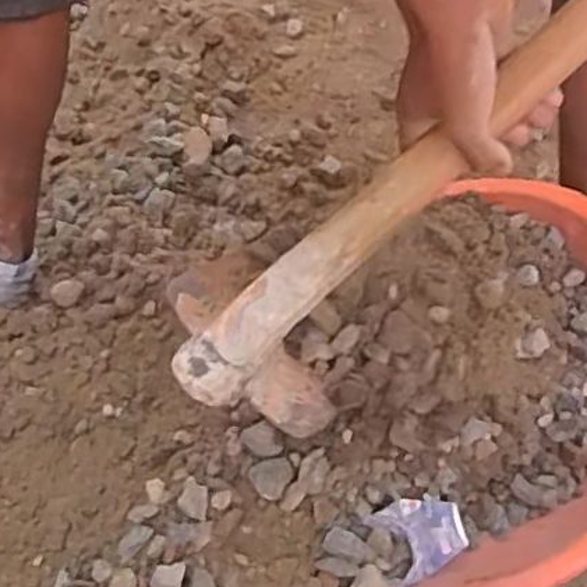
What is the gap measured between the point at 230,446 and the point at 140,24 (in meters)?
0.612

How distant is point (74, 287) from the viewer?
2.846ft

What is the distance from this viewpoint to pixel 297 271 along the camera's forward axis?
54.0cm

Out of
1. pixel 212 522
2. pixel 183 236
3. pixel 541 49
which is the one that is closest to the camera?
pixel 541 49

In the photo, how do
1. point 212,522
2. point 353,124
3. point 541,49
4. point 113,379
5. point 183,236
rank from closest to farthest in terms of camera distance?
point 541,49
point 212,522
point 113,379
point 183,236
point 353,124

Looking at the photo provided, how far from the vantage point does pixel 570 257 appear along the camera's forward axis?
83.1 centimetres

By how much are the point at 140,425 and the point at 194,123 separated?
412mm

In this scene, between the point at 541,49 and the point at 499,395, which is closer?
the point at 541,49

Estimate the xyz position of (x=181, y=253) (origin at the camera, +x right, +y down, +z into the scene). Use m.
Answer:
(-0.127, -0.045, 0.896)

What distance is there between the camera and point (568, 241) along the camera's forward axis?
32.98 inches

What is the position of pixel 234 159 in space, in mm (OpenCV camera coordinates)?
(-73, -163, 993)

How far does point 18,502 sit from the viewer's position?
2.505 feet

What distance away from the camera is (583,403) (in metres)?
0.796

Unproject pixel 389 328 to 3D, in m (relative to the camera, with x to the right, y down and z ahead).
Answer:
(0.082, 0.031, 0.681)

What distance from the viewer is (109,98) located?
3.479ft

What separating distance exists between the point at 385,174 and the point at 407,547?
1.184 ft

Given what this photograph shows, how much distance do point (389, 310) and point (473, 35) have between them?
0.287 m

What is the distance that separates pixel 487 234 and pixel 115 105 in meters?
0.536

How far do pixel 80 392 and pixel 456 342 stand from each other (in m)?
0.385

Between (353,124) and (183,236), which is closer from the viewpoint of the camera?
(183,236)

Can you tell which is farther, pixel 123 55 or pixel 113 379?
pixel 123 55

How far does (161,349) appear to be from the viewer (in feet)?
2.690

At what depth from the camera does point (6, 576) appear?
71.7 cm
